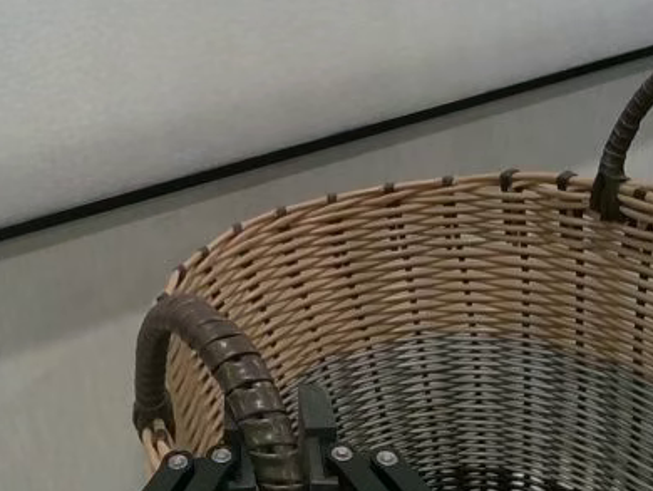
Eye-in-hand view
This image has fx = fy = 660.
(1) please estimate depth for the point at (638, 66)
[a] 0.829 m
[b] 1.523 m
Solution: [a] 0.829 m
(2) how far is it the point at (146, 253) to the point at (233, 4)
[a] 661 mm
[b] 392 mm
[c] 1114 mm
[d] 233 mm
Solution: [d] 233 mm
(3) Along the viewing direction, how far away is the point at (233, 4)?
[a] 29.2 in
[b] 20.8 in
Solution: [b] 20.8 in
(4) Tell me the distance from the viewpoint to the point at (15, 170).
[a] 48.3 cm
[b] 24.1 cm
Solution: [a] 48.3 cm
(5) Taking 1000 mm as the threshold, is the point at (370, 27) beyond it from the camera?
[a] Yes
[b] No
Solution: [b] No
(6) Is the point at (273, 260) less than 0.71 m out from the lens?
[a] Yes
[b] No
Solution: [a] Yes
